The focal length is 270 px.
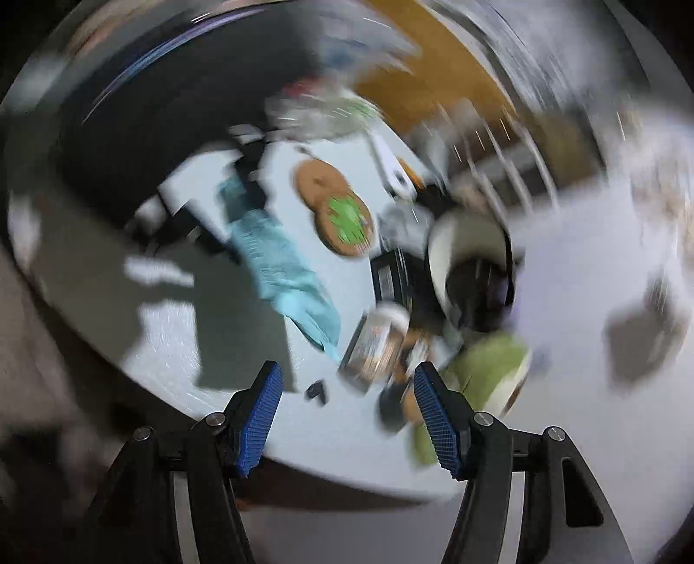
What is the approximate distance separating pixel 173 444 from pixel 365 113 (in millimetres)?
493

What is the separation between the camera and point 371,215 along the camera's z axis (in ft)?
1.22

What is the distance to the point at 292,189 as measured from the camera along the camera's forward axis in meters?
0.30

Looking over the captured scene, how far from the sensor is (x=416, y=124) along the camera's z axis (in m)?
1.01

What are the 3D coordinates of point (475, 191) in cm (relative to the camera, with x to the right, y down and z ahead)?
(35.7, -30.4, 66.5)

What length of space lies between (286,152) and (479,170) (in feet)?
1.83

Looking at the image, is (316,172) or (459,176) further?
(459,176)

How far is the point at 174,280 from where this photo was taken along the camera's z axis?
18.3cm

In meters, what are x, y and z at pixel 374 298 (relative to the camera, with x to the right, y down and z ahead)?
(0.031, 0.001, 0.340)

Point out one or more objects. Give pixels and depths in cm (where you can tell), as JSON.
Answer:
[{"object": "packet", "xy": [281, 265]}, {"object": "plush toy", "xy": [485, 373], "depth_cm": 32.9}]

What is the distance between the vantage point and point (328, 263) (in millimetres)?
304

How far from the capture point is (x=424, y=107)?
93.3 cm

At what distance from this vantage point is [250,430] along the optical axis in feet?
0.24

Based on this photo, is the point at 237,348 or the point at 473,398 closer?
the point at 237,348

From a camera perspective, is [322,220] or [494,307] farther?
[494,307]

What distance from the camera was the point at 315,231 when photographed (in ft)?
1.00

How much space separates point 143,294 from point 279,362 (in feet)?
0.44

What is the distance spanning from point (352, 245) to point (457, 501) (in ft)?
1.52
